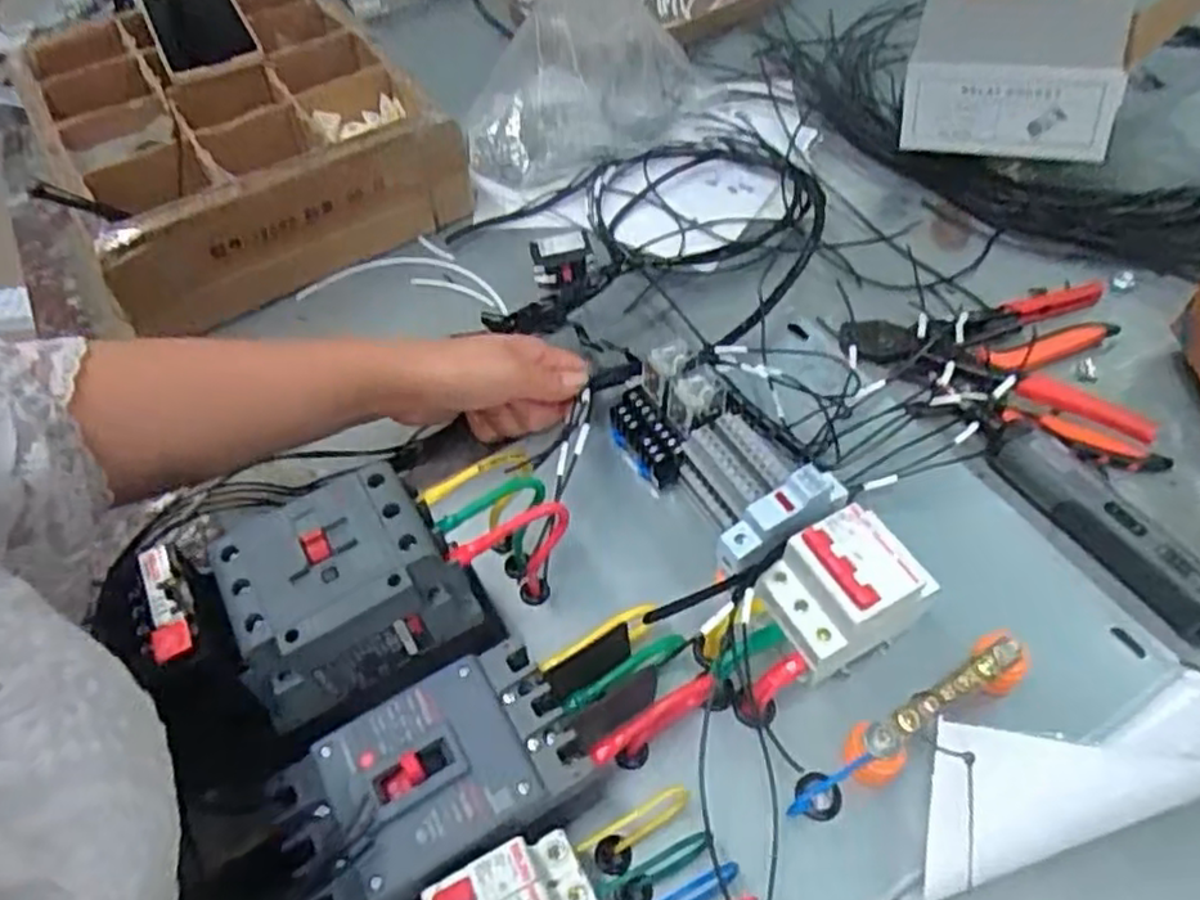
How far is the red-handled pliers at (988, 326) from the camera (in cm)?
60.2
